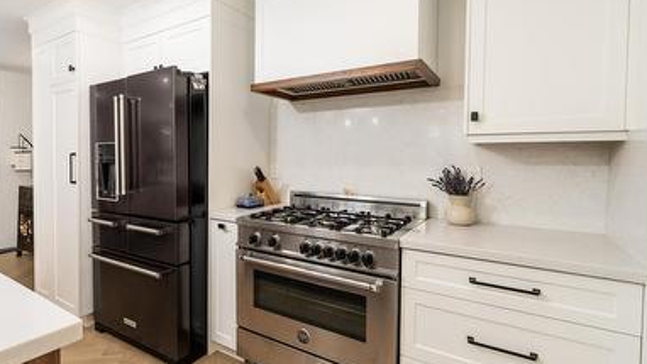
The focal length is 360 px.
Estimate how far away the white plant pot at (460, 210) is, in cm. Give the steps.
Edge pixels: (461, 195), (461, 226)
Physical span: about 16.3 cm
Apparent span = 226 - 195 = 31 px
Distance from the camera = focal length * physical span / apparent span = 360 * 16.3 / 31 = 189.3 cm
